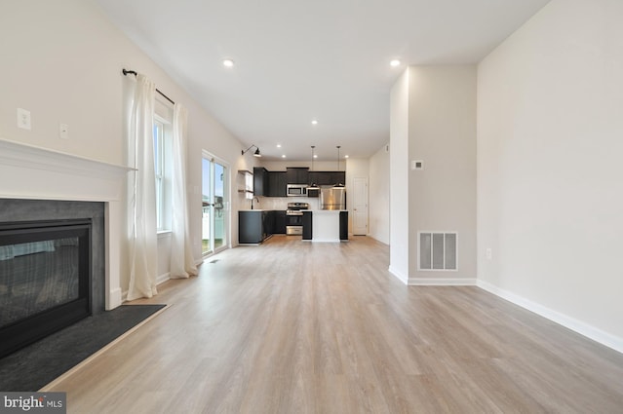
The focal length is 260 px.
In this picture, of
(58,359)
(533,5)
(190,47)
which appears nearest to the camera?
(58,359)

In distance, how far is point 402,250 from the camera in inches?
142

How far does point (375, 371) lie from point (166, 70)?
4.05m

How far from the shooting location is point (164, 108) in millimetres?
3505

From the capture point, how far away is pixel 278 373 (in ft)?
4.99

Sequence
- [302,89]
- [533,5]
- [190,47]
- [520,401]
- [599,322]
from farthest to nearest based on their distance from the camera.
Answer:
[302,89] → [190,47] → [533,5] → [599,322] → [520,401]

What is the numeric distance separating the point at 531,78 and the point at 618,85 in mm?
791

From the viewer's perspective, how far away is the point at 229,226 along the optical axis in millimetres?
6520

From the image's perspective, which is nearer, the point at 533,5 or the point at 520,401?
the point at 520,401

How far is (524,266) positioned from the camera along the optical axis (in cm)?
261

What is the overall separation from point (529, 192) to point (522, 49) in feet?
4.71

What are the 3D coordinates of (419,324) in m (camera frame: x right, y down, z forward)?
(0.90, 0.98, 2.19)

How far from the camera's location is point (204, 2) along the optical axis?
227 centimetres

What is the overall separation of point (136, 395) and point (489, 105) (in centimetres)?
408

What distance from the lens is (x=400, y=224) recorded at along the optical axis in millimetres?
3624

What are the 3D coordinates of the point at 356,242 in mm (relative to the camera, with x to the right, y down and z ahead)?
(1315, 1032, 7720)

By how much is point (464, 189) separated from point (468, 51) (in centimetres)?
161

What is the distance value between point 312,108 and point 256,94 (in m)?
1.08

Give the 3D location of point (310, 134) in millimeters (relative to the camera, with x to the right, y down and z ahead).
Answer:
(-26, -1771, 6446)

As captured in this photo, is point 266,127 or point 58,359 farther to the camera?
point 266,127

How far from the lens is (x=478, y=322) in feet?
7.32

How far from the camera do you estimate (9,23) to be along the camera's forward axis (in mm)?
1685

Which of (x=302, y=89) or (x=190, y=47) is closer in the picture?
(x=190, y=47)
